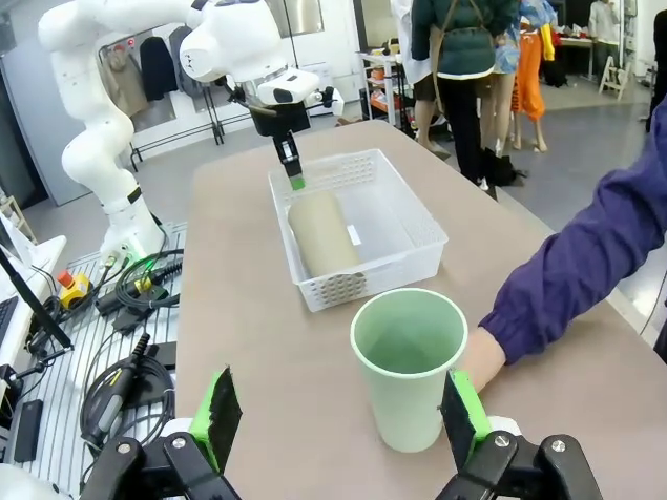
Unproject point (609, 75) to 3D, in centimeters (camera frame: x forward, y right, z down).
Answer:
(355.5, 347.4, -225.3)

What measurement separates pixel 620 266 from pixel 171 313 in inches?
31.80

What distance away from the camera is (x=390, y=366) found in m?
0.341

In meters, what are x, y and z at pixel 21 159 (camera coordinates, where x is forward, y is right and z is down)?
(3.768, -4.154, -1.258)

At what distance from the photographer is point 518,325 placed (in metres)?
0.356

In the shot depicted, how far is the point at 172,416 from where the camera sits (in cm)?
56.7

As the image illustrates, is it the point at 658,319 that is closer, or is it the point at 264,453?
the point at 264,453

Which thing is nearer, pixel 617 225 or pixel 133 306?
pixel 617 225

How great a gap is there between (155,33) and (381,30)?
7.810 ft

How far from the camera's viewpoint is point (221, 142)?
12.431 feet

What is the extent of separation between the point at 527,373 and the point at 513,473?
1.189 ft

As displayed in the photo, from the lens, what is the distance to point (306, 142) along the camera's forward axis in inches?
41.29

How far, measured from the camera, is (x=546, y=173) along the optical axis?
2.314m

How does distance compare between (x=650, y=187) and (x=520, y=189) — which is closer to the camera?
(x=650, y=187)

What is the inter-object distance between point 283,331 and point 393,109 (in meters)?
2.773

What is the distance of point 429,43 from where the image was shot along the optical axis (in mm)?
1801

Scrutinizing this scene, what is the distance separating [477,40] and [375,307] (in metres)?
1.866

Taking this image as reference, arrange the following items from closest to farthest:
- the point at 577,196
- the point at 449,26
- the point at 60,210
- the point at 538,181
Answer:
the point at 449,26, the point at 577,196, the point at 538,181, the point at 60,210

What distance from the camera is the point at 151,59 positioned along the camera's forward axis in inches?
123.15

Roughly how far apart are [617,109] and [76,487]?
16.595 ft

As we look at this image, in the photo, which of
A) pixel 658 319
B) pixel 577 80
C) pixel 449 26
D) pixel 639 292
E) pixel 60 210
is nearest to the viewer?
pixel 658 319

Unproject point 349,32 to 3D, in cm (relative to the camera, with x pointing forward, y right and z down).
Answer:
(359.4, 16.3, -231.0)

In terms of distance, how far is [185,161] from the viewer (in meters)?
3.555
